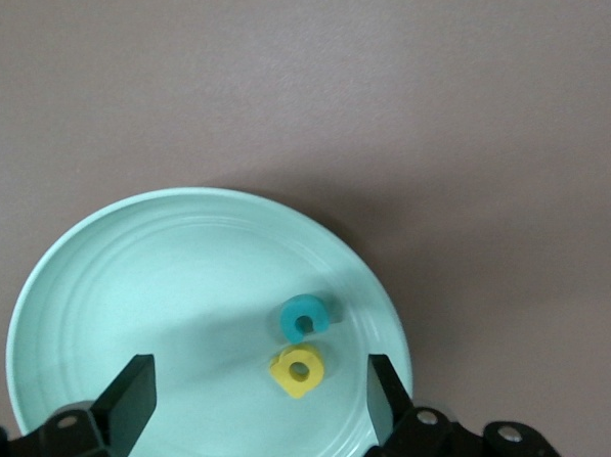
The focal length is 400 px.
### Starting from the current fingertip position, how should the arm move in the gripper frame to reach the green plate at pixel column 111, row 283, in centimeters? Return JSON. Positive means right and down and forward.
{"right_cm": -8.0, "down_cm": -2.4, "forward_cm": 4.2}

